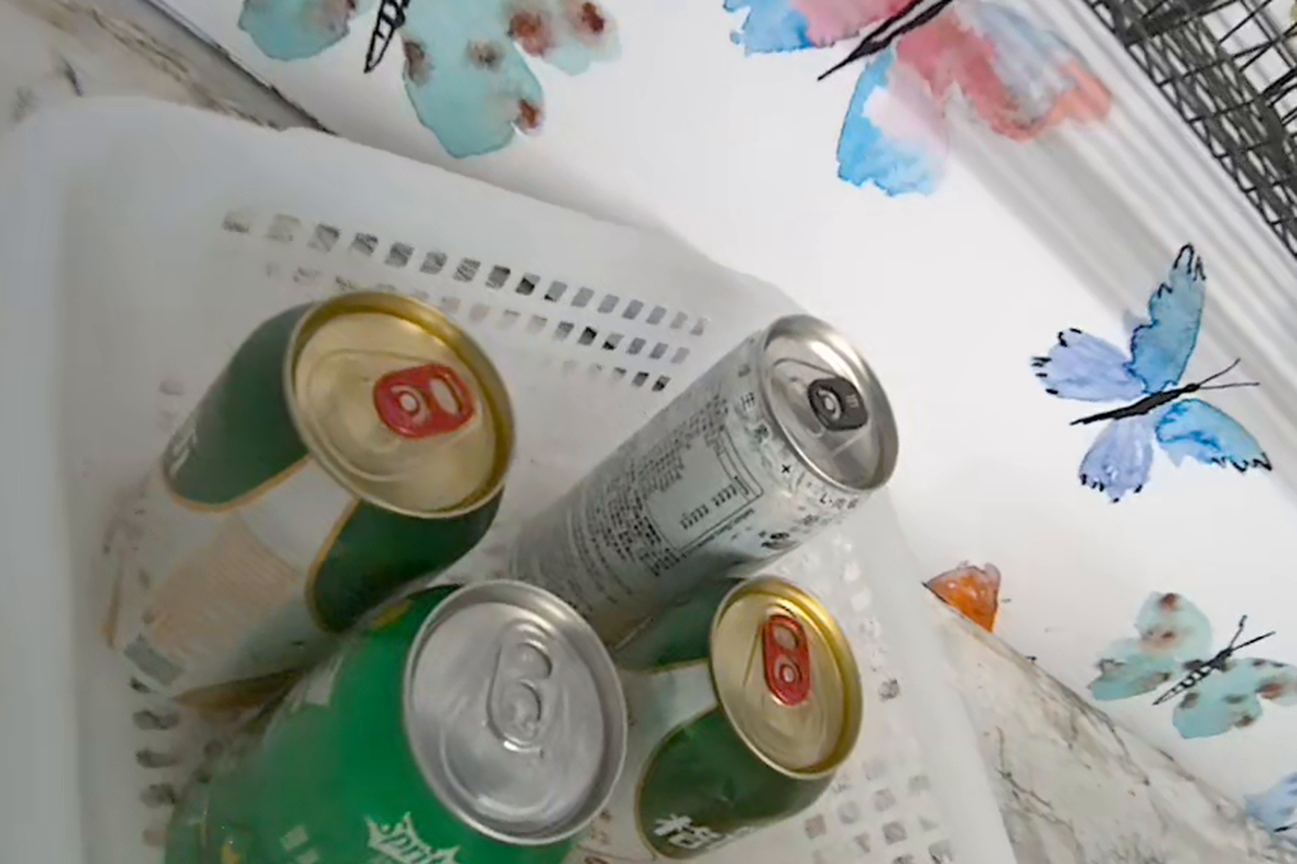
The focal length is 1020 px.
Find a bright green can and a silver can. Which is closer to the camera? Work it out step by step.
Bright green can: pixel (406, 798), depth ≈ 19.9 cm
Silver can: pixel (770, 450), depth ≈ 27.4 cm
Depths: 19.9 < 27.4
Closer: bright green can
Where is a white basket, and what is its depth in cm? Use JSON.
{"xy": [164, 223], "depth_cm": 24.2}
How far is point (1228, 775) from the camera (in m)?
0.69
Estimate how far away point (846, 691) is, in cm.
29.4
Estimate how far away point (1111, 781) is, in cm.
60.5
